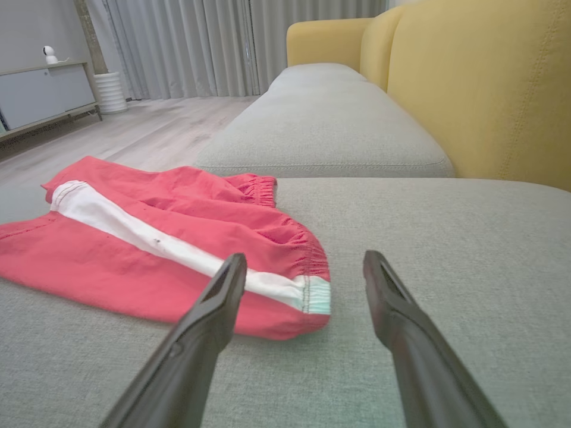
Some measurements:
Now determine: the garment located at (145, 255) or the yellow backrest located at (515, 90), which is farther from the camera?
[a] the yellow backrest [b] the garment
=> a
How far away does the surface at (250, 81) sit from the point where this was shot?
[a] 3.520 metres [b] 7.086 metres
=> a
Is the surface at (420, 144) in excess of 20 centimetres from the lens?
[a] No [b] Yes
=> b
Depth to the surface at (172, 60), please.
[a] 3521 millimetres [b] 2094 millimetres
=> a
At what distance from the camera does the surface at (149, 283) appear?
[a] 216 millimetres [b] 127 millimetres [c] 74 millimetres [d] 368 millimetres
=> a
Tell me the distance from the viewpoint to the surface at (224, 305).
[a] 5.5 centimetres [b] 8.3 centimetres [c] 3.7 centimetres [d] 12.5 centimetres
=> b
